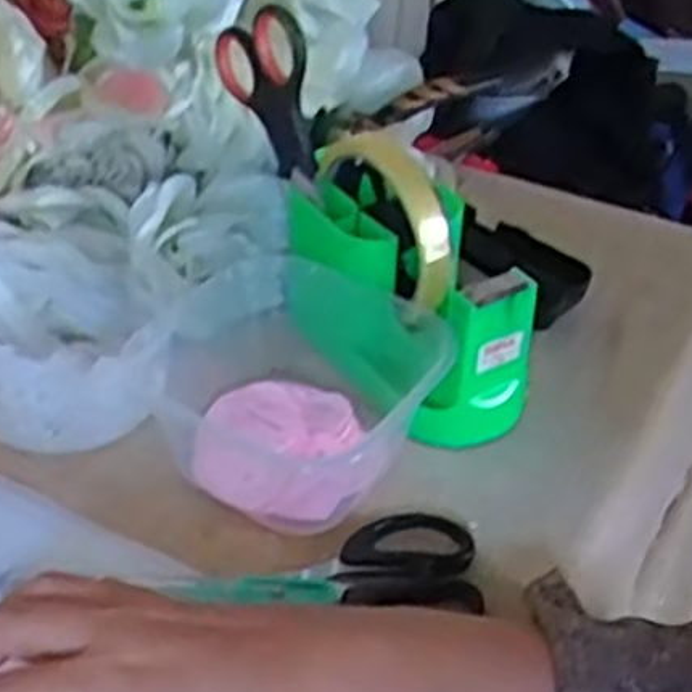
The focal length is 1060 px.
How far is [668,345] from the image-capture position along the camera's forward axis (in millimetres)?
596

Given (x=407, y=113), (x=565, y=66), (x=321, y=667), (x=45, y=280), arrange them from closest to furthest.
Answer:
(x=321, y=667) → (x=45, y=280) → (x=407, y=113) → (x=565, y=66)

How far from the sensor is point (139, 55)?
51.9 centimetres

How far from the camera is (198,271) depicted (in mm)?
539

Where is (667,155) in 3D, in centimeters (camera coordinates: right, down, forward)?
(31.4, -18.6, 104.5)

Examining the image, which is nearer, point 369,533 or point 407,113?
point 369,533

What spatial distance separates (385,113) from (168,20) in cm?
15.6

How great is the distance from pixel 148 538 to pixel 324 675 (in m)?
0.14

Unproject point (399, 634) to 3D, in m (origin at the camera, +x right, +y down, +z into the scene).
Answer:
(0.018, 0.095, 0.344)

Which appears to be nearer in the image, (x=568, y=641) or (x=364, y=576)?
(x=568, y=641)

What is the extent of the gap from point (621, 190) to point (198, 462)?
0.77 metres

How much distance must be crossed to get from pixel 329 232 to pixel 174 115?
0.13 meters

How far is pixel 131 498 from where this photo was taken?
0.46 metres

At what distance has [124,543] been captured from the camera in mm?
435

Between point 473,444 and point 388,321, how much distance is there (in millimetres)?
71

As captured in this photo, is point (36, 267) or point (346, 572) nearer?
point (346, 572)

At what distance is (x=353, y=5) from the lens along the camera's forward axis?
0.60 m

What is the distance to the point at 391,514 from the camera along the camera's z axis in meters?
0.45

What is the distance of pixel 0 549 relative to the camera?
42.7cm

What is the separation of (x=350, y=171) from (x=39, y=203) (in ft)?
0.52

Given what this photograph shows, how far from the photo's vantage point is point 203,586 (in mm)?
413

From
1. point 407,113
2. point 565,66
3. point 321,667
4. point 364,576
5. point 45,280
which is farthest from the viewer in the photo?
point 565,66

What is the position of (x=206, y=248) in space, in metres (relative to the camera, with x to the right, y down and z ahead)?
(-0.070, -0.049, 0.539)
